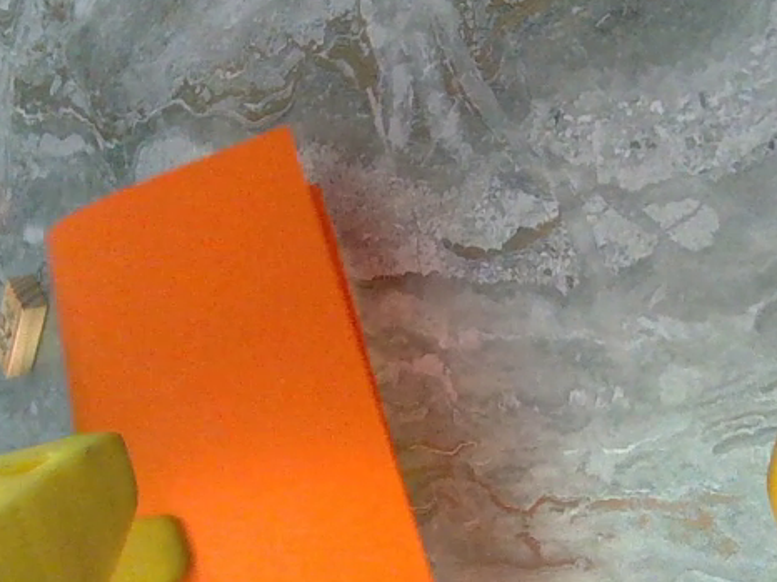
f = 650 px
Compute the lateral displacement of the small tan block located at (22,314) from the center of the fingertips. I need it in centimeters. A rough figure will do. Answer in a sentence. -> The left-right offset of the small tan block located at (22,314) with respect to the end effector is 25 cm to the left.
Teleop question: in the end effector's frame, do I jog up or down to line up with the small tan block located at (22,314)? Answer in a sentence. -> For pointing at the small tan block located at (22,314), the required vertical shift in the gripper frame is down.
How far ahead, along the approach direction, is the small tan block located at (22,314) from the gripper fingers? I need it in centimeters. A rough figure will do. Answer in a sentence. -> Ignoring sideways offset, the small tan block located at (22,314) is ahead of the fingertips along the gripper's pointing direction by 25 cm.
